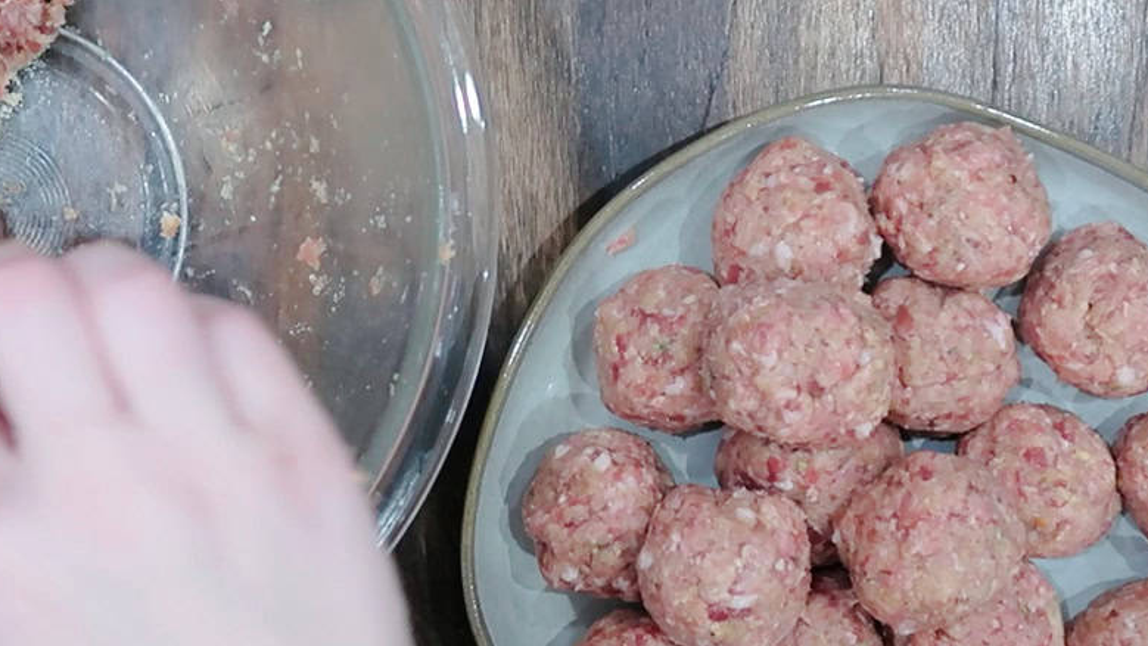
Would the raw meatball located at (927,542) go between two walls 0.03 m apart? Reply YES or NO.
=> NO
